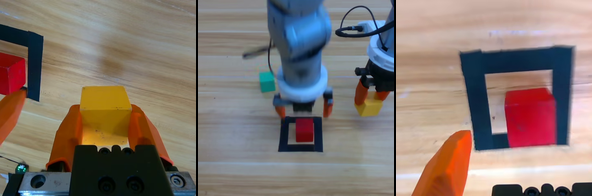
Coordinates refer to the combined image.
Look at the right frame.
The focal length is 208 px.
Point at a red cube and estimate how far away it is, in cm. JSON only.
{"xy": [531, 124], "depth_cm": 16.9}
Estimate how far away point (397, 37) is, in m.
0.177
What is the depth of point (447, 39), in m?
0.178
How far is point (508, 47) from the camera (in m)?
0.182
